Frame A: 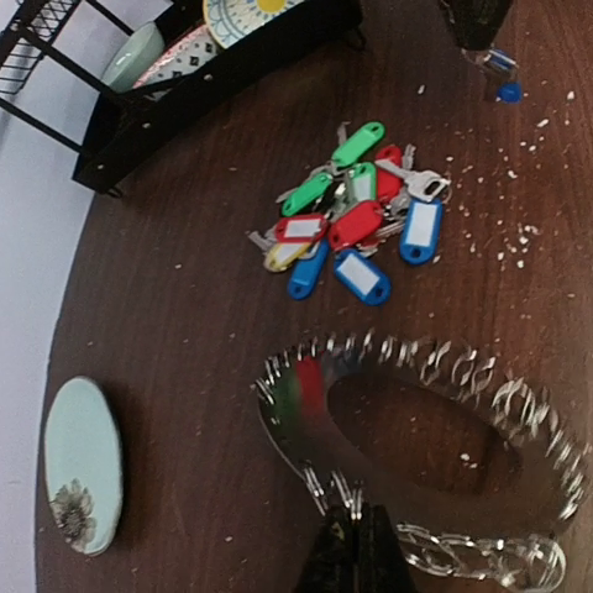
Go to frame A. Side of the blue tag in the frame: right.
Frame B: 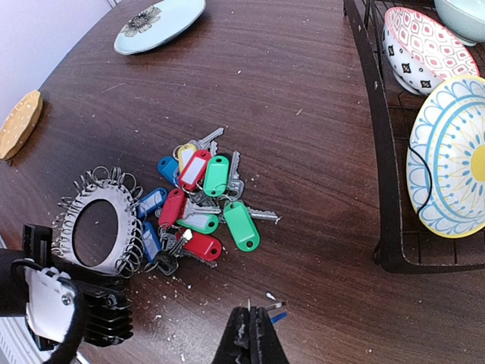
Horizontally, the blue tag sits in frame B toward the left.
